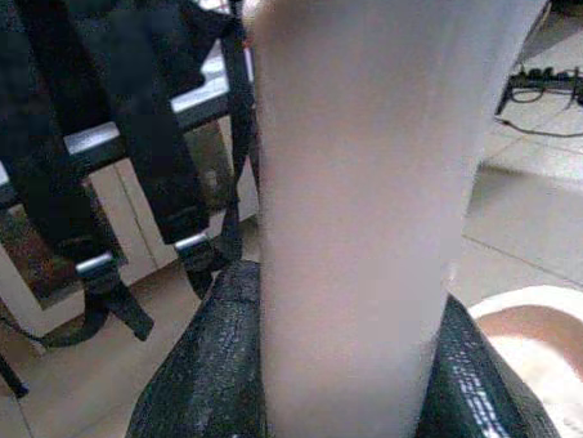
(1) Give the depth of pixel (237, 77) relative to the camera. [cm] Return JSON.
Solution: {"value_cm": 49.4}
(2) So is pixel (153, 99) further from the camera than 70 cm, would you say? Return JSON.
Solution: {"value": false}
(3) depth of pixel (223, 321)
[cm] Return JSON.
Solution: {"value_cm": 6.7}
(4) Next: depth of pixel (21, 179) minus depth of pixel (200, 370). [cm] Return JSON.
Solution: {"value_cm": 29.0}
(5) From where the camera stands, is pixel (1, 133) or pixel (161, 224) closer? Return JSON.
Solution: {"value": "pixel (1, 133)"}
(6) How far apart are pixel (1, 133) and pixel (153, 99) in real space, point to point (cm)? Return JSON.
Solution: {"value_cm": 10.0}
(7) Find the distance between pixel (21, 179) and pixel (200, 370). [cm] Return JSON.
Solution: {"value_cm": 34.0}
